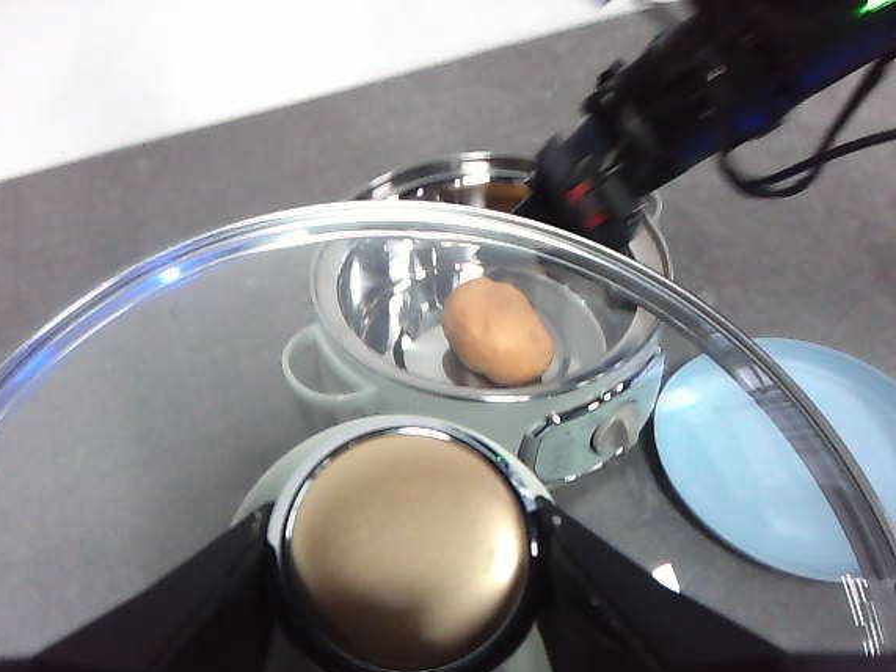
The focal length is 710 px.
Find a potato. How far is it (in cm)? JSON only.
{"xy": [496, 333], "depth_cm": 47.9}
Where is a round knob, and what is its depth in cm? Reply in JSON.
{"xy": [410, 553], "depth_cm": 10.4}
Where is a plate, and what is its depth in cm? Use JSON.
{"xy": [730, 462], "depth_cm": 51.5}
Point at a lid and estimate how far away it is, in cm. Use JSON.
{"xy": [109, 451], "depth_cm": 55.6}
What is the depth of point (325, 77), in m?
0.88
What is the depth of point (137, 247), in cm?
71.4
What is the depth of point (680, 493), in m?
0.49
